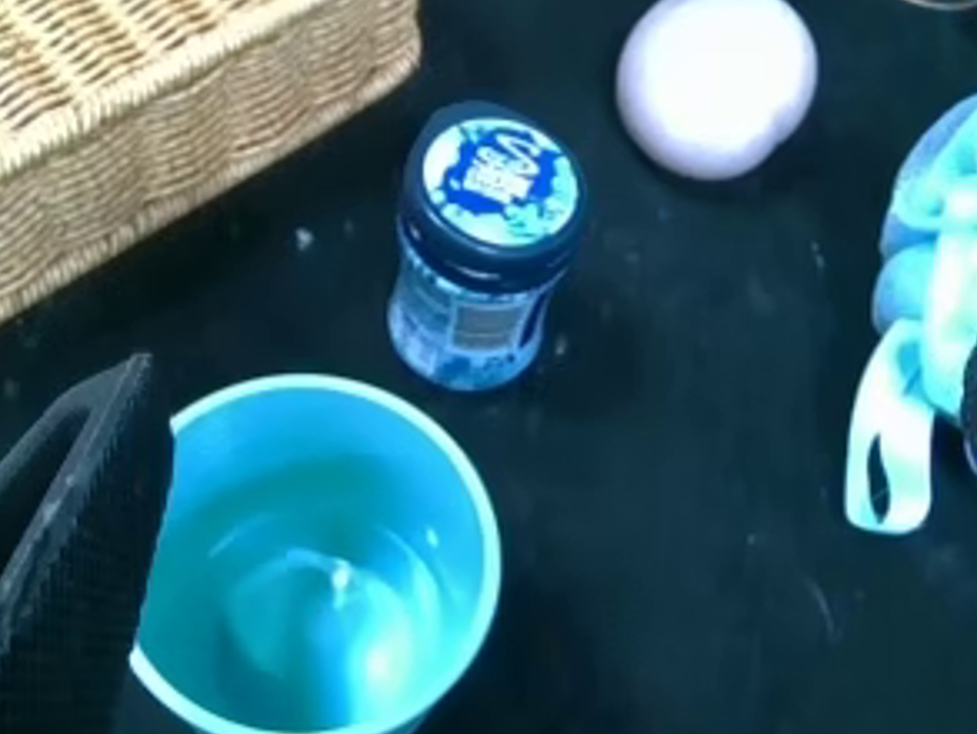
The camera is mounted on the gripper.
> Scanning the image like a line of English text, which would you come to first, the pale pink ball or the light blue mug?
the light blue mug
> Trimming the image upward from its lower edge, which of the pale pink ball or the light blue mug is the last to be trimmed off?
the pale pink ball
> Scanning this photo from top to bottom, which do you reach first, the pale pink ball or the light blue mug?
the pale pink ball
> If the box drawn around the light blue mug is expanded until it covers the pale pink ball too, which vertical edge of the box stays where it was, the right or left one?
left
